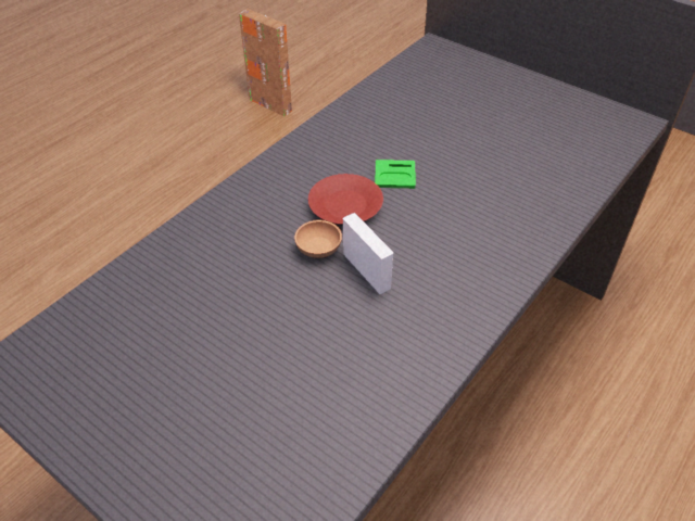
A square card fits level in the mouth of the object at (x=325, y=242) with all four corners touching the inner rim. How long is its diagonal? about 7.7 cm
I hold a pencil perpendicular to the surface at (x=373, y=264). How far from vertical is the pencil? about 90°
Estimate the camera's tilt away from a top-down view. about 43°
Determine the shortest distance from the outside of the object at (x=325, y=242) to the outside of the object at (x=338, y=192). about 1.4 cm
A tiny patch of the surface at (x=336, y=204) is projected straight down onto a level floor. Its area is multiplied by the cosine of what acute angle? about 0°
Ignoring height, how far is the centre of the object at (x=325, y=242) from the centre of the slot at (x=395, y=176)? about 24.0 cm
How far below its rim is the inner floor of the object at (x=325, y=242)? about 2.5 cm
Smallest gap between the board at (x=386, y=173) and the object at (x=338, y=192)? about 1.2 cm
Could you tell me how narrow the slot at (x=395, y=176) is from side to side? about 2.8 cm
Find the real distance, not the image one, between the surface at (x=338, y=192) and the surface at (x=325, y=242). about 14.0 cm
